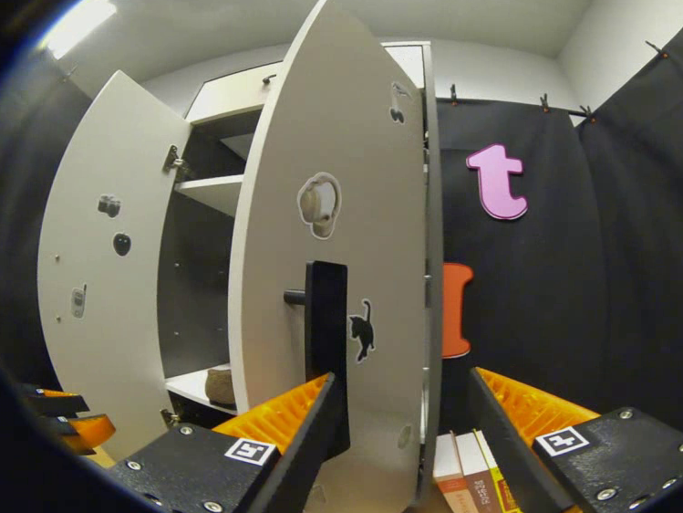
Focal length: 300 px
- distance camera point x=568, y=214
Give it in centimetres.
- 61.8 centimetres
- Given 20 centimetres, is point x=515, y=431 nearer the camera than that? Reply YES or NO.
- YES
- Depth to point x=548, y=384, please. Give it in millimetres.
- 544 millimetres
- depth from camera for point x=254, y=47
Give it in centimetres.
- 155.9 centimetres
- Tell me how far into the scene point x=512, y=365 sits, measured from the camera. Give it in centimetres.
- 60.2 centimetres
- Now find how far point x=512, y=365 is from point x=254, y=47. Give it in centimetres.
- 254.1 centimetres
